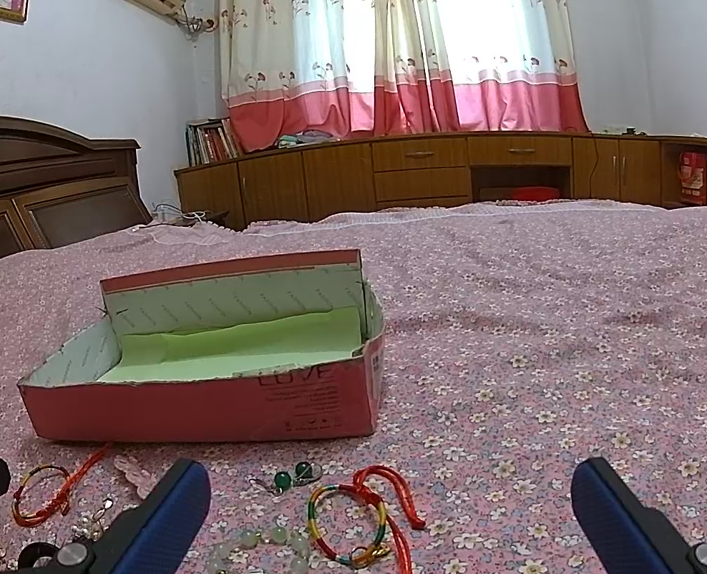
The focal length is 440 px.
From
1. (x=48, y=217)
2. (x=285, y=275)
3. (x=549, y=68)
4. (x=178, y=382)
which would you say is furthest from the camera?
(x=549, y=68)

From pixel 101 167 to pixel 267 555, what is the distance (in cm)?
194.0

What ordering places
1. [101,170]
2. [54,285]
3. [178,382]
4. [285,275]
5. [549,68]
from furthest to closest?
[549,68]
[101,170]
[54,285]
[285,275]
[178,382]

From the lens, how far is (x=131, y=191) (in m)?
1.798

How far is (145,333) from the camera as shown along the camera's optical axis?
423 mm

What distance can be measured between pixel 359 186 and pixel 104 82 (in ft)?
4.810

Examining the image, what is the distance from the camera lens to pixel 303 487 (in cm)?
22.2

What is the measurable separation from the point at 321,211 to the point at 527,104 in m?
1.413

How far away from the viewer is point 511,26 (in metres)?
2.282

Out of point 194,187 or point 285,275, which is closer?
point 285,275

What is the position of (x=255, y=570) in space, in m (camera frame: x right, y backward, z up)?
(-0.047, -0.164, -0.125)

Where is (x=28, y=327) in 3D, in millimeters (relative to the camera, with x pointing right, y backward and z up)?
(-525, -565, -46)

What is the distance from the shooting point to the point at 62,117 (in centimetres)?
144.5

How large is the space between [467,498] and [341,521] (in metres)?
0.064

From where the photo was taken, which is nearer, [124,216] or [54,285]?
[54,285]

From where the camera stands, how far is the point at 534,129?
7.919 ft

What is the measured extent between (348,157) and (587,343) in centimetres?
216.3

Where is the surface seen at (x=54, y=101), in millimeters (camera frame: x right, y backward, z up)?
(-1231, -1384, 793)

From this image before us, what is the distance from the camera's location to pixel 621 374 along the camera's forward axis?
25.8cm

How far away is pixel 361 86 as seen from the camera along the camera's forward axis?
8.189 ft

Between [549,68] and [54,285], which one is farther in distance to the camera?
[549,68]

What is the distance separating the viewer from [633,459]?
0.604 feet

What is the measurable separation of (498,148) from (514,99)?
0.470 metres
